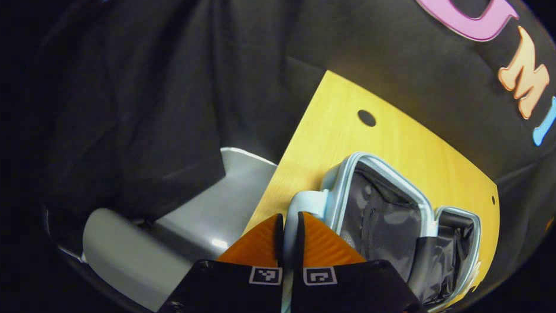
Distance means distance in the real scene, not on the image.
(1) What is the Euclidean distance between the spot at pixel x=335, y=87 and the spot at pixel x=334, y=40? Roughly is fine.
Solution: 6 inches
(2) how far the spot at pixel x=241, y=42 from the spot at pixel x=274, y=126
Roughly is fine.
Solution: 18 inches
(3) Is the spot at pixel x=266, y=97 less than 50 inches out from the lens? True or false?
Solution: true
(4) Which has more distance from the camera: the spot at pixel x=335, y=87 or the spot at pixel x=274, y=126?
Solution: the spot at pixel x=274, y=126
